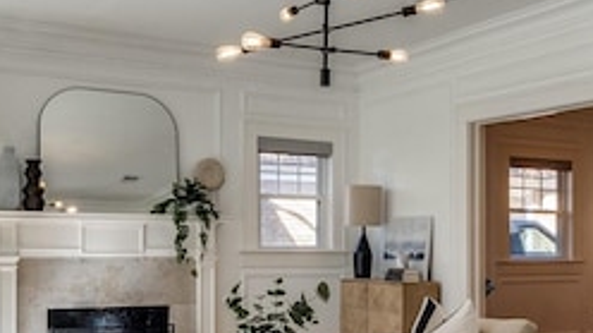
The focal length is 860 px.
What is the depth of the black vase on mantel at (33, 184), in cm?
596.5
